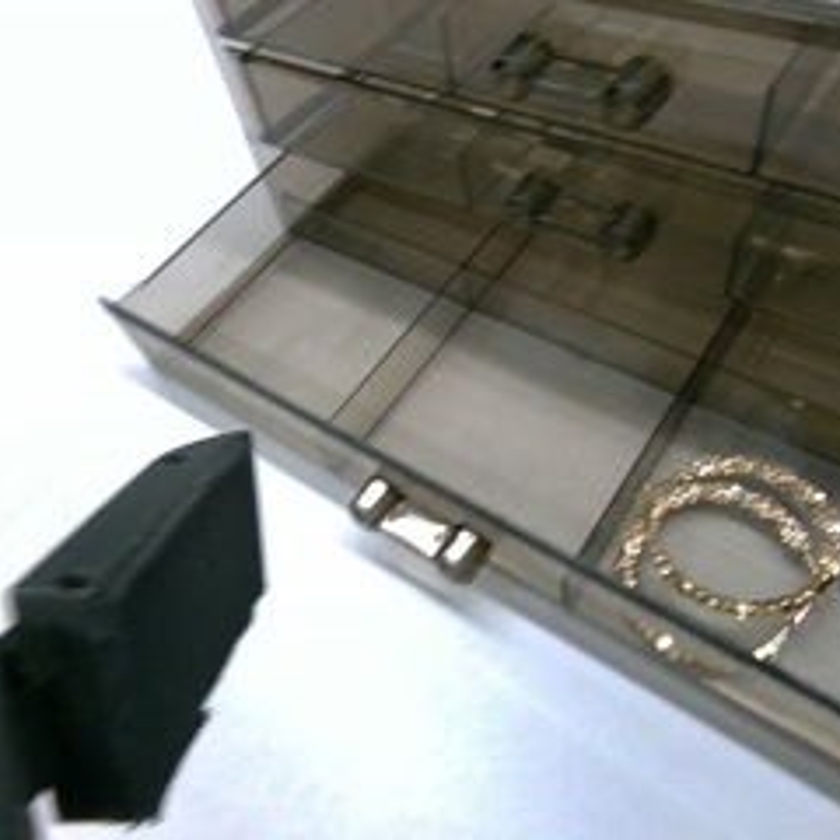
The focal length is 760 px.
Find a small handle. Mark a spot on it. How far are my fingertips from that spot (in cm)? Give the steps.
Where the fingertips would meet: pixel (545, 463), depth ~ 11.2 cm
Small handle: pixel (386, 512), depth ~ 17.8 cm
Forward = object depth - fingertip depth = 17.8 - 11.2 = 6.6 cm
Right of the fingertips ~ -3.2 cm
Down from the fingertips ~ 1.5 cm
Distance = sqrt(forward**2 + right**2 + down**2) = sqrt(6.6**2 + (-3.2)**2 + 1.5**2) = 7.5 cm
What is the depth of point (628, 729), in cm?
15.9
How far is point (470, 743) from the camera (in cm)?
16.1
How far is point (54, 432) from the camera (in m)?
0.225
